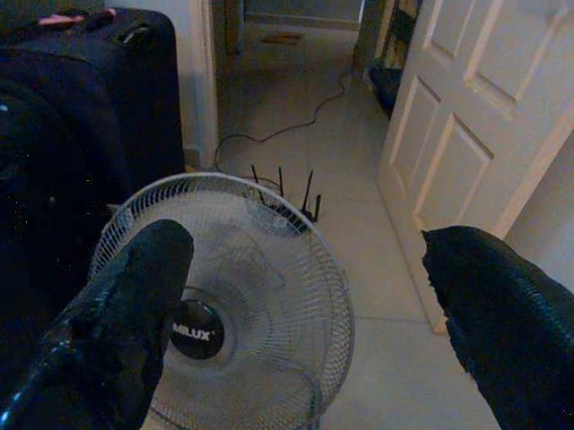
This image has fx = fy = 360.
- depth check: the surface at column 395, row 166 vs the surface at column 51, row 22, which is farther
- The surface at column 395, row 166.
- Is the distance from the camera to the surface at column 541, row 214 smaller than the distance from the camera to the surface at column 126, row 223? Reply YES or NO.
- NO.
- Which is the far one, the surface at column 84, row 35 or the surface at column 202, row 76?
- The surface at column 202, row 76.
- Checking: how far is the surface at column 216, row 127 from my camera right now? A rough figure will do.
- 135cm.
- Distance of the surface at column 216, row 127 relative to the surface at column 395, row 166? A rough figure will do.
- 66cm.
